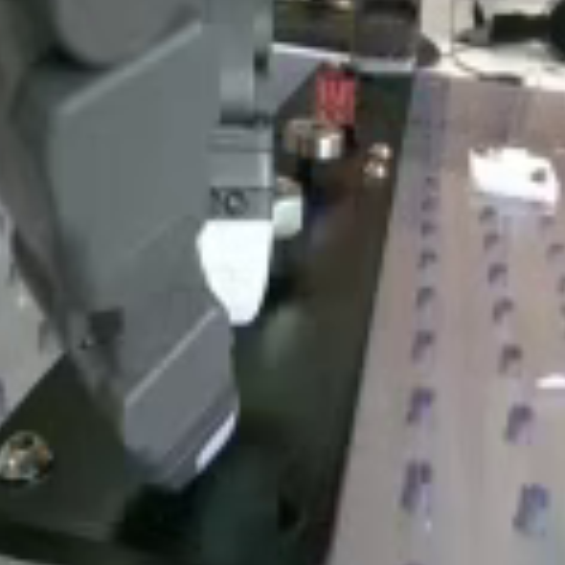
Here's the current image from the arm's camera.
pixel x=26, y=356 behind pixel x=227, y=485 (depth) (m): 0.045
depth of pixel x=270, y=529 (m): 0.121
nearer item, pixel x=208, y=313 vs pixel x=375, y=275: pixel x=208, y=313
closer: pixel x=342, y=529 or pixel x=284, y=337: pixel x=342, y=529
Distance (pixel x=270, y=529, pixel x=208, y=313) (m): 0.038
